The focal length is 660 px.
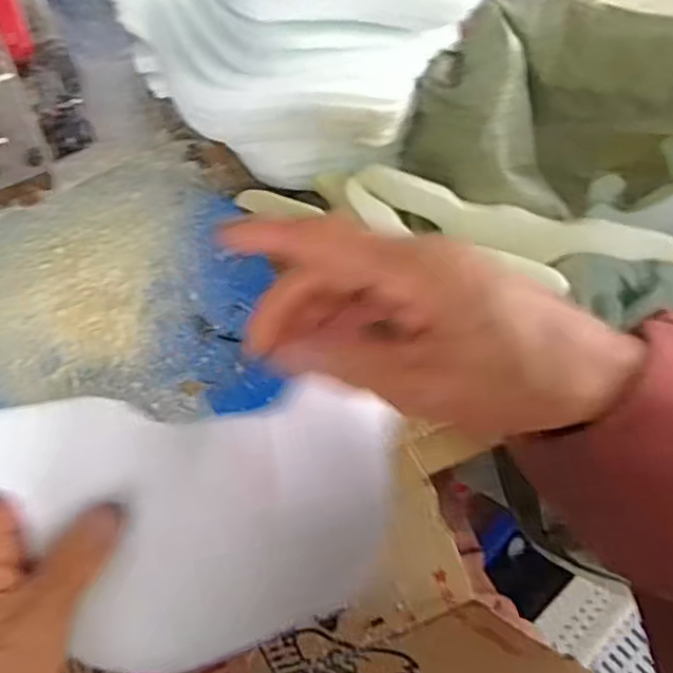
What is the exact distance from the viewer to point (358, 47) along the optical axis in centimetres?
50.8

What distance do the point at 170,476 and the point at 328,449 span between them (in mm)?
100

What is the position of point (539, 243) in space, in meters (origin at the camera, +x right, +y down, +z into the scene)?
(0.159, -0.076, 0.602)

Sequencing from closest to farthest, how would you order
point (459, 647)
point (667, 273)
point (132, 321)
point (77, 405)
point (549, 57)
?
point (77, 405), point (459, 647), point (132, 321), point (549, 57), point (667, 273)

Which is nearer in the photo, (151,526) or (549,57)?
(151,526)

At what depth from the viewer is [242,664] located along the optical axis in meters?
0.484

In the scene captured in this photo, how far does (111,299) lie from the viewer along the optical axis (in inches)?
20.86

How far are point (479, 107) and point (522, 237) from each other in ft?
0.372

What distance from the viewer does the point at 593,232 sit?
593 mm

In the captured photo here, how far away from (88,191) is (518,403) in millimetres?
451

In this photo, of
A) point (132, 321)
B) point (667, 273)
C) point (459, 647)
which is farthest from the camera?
point (667, 273)

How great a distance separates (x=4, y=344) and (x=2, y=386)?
0.122 ft

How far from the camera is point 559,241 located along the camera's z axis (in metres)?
0.600

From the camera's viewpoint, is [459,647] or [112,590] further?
[459,647]

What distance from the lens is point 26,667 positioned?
0.826 feet

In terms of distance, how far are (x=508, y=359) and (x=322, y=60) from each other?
0.315m

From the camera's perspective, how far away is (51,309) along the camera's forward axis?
520 millimetres

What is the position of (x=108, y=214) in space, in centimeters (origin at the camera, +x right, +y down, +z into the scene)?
(-20.6, -10.9, 56.5)

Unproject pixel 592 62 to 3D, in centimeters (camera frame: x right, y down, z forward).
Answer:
(19.3, -21.6, 59.0)

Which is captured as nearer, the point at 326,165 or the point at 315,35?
the point at 315,35

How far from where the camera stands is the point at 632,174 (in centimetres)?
108.5

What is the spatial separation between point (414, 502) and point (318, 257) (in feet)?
1.054

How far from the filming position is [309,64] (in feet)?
1.573
